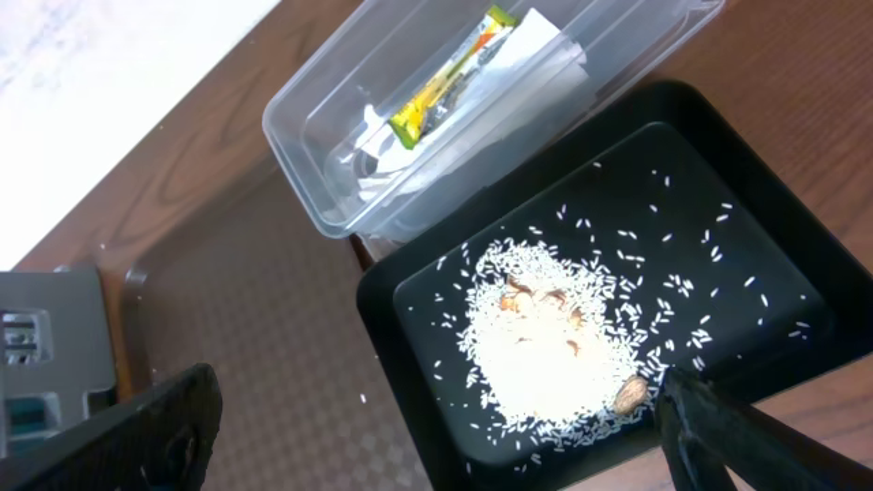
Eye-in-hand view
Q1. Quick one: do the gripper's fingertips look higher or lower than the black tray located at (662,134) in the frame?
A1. Lower.

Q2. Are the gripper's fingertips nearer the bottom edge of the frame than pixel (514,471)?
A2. No.

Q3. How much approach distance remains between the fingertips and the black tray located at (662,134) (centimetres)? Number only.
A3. 24.1

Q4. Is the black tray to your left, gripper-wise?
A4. No.

